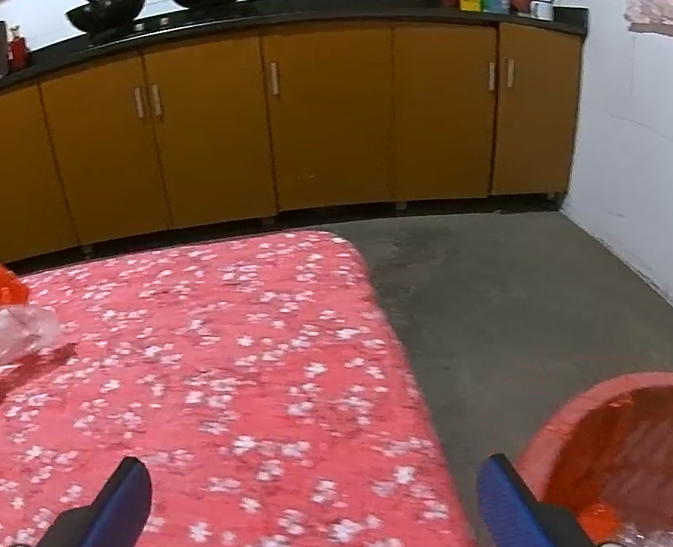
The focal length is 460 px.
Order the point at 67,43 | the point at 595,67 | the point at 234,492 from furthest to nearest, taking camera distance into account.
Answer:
the point at 67,43, the point at 595,67, the point at 234,492

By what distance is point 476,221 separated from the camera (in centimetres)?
168.5

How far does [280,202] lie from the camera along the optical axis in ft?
5.254

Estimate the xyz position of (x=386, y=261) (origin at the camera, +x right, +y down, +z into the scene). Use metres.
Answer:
(0.155, -0.039, 1.430)

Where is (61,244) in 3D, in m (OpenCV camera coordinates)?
(-1.022, -0.142, 1.516)

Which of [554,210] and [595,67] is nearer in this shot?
[595,67]

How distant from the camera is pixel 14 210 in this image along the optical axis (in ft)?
4.615

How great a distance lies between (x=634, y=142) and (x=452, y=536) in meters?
1.564

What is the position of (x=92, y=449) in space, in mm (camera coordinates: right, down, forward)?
(-135, 93, 216)

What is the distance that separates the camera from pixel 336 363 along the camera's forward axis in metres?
0.274

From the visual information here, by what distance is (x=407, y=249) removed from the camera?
1.497 meters

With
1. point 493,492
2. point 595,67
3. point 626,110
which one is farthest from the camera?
point 595,67

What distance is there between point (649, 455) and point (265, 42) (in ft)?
4.705

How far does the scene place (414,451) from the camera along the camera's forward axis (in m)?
0.214

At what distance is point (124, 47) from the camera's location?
1240 millimetres

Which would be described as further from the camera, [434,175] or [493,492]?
[434,175]

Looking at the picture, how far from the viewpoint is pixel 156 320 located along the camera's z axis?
1.060 ft

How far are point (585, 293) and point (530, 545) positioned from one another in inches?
54.56

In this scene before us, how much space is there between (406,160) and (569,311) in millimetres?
757

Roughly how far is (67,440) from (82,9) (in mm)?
1639

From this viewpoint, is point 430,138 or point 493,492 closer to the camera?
point 493,492

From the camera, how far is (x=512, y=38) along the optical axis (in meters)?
1.389

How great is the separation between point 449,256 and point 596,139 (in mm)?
761
